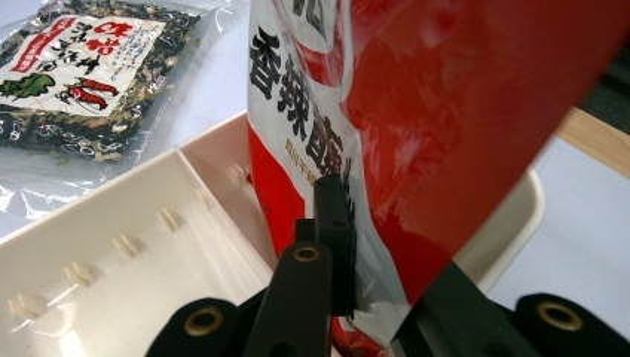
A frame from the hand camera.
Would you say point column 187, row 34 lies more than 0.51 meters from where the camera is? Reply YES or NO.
NO
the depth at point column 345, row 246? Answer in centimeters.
The camera is 7.5 centimeters from point column 345, row 246.
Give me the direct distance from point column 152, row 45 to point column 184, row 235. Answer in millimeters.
The distance is about 181 millimeters.
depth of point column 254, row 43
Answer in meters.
0.132 meters from the camera.
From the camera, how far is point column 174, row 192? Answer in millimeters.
About 181 millimeters.
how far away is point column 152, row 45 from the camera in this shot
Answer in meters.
Point column 152, row 45 sits about 0.276 meters away.
